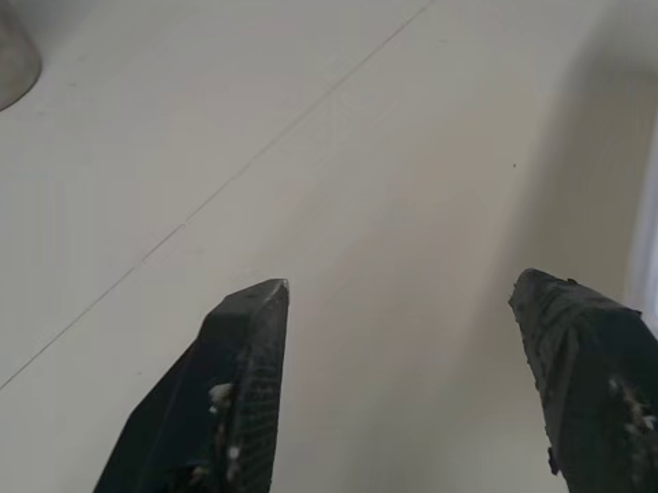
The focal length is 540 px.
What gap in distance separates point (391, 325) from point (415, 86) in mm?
133

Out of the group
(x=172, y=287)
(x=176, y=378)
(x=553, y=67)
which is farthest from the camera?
(x=553, y=67)

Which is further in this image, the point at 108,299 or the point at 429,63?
the point at 429,63

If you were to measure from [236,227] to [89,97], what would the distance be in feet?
0.427

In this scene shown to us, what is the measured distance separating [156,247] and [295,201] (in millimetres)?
63

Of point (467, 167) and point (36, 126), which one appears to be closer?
point (467, 167)

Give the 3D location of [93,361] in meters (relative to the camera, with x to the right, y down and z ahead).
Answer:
(-0.092, 0.045, 0.215)

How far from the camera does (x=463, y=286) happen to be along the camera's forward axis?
8.26 inches

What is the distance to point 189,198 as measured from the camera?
0.820 feet

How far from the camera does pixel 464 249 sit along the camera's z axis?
0.219 metres

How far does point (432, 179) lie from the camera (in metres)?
0.240

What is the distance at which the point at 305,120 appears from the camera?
268 mm

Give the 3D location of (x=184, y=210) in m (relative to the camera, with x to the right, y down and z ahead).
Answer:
(-0.064, -0.016, 0.246)

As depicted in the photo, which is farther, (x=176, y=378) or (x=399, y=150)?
(x=399, y=150)

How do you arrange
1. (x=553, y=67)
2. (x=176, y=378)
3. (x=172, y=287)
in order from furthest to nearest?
(x=553, y=67) > (x=172, y=287) > (x=176, y=378)

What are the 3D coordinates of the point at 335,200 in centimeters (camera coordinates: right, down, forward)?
(0.3, -2.1, 24.0)

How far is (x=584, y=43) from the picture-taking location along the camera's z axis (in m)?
0.275

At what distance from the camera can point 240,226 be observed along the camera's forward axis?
239mm

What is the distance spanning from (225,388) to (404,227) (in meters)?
0.170

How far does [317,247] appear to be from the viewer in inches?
8.96

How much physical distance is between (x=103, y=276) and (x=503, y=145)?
186 mm

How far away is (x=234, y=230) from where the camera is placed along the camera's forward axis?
0.238 metres

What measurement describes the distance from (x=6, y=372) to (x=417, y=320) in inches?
6.37
